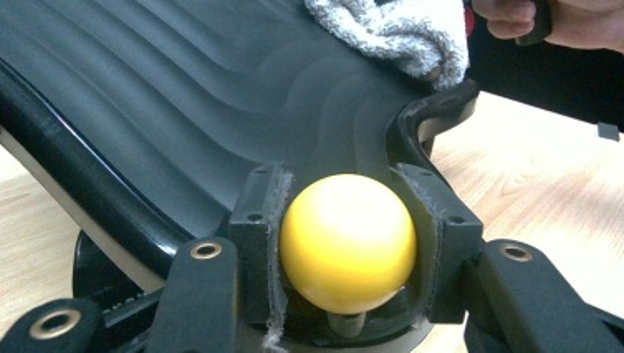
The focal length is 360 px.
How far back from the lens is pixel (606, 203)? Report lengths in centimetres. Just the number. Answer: 33.0
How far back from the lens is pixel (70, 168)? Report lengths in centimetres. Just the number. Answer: 10.8
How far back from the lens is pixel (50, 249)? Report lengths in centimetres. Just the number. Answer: 25.8
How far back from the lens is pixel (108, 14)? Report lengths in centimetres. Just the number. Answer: 15.6
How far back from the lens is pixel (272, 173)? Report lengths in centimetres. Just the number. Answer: 9.7
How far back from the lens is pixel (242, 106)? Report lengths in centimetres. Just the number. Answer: 15.8
